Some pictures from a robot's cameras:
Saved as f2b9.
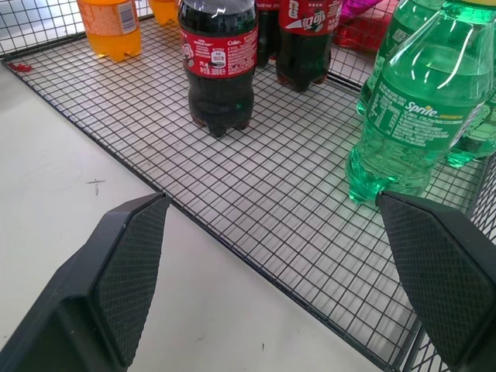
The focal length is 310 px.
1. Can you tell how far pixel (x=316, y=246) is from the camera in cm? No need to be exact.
Somewhere near 23 cm.
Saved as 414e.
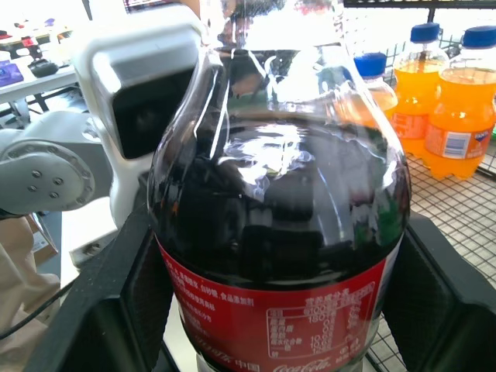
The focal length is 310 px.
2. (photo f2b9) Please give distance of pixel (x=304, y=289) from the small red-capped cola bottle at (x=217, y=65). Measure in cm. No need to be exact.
Just about 18 cm.
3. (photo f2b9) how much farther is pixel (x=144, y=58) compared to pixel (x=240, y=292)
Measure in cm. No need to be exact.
20 cm, approximately.
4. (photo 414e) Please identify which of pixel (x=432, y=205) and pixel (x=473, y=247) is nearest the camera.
Pixel (x=473, y=247) is nearer.
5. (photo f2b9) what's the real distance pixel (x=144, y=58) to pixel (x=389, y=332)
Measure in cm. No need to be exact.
About 40 cm, straight-line.
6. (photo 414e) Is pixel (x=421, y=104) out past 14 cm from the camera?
yes
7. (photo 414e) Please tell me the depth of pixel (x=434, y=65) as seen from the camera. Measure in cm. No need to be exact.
About 34 cm from the camera.
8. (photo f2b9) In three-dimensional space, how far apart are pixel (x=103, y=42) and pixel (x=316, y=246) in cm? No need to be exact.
They're about 33 cm apart.
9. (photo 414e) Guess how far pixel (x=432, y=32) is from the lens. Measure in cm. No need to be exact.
The camera is 34 cm from pixel (x=432, y=32).
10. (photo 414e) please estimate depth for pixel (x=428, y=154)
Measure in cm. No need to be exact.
Its depth is about 37 cm.
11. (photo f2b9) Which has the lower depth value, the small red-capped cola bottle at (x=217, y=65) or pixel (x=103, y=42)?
The small red-capped cola bottle at (x=217, y=65) is closer.
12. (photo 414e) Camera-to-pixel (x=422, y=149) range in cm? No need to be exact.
About 38 cm.
